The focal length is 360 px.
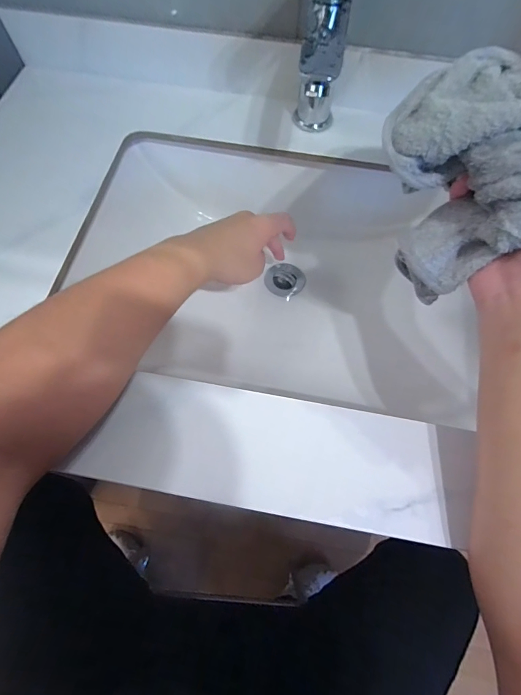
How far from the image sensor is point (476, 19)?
0.381m

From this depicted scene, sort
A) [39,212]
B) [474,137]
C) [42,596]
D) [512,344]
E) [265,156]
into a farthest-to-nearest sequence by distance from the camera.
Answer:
[42,596], [265,156], [39,212], [512,344], [474,137]

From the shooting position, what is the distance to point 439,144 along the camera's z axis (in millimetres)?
226

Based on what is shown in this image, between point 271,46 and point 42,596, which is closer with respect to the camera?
point 271,46

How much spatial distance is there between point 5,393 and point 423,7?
0.538 m

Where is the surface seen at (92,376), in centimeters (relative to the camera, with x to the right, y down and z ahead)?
(-12.1, 2.1, 25.6)

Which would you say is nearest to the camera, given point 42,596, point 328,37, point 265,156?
point 328,37

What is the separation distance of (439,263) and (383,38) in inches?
12.13

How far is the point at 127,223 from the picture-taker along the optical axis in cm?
48.4

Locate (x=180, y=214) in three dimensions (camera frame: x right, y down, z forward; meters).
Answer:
(-0.115, -0.191, 0.514)

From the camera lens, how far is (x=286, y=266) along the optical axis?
1.728ft

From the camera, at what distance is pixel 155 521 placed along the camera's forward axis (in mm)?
972

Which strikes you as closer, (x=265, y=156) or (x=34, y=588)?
(x=265, y=156)

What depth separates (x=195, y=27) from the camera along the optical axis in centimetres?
42.1

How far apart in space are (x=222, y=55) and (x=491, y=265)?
0.404 metres

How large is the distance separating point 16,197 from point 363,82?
0.425 m

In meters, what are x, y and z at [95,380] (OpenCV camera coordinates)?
(-0.120, 0.024, 0.259)

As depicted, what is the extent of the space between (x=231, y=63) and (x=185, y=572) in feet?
3.445

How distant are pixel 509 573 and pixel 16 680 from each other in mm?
615

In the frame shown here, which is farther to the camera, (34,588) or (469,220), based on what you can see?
(34,588)

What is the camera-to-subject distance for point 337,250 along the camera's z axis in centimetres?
50.6

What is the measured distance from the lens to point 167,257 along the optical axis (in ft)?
1.085

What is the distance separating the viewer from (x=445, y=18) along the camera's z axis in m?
0.385
